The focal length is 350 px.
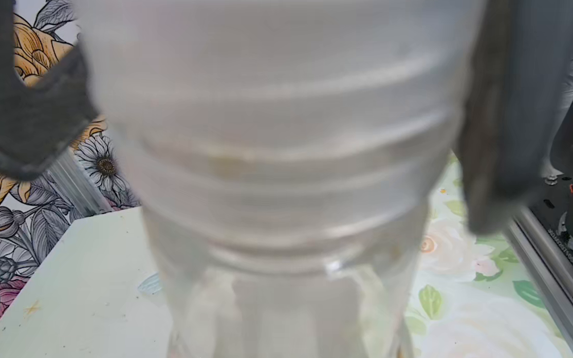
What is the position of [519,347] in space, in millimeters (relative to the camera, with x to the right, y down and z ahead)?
(206, 140, 289)

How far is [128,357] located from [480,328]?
0.39 metres

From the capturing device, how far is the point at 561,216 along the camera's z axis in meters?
0.35

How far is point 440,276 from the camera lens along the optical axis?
0.37m

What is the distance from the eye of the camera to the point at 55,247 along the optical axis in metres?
0.64

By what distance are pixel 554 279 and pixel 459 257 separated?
87 millimetres

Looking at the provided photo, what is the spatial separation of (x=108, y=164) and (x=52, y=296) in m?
0.27

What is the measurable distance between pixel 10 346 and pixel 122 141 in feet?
1.91

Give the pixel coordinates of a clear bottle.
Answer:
(282, 316)

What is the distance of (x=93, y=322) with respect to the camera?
1.509 ft

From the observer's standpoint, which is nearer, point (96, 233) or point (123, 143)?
point (123, 143)

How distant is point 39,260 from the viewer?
62.4cm

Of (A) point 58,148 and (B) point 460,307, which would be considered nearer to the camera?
(A) point 58,148

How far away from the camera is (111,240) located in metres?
0.61

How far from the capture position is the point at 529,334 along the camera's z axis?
0.969 ft

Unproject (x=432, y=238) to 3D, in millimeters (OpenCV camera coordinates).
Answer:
(177, 69, 410)

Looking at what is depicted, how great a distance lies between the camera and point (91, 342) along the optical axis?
435 millimetres

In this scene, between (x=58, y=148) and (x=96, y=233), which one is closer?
(x=58, y=148)
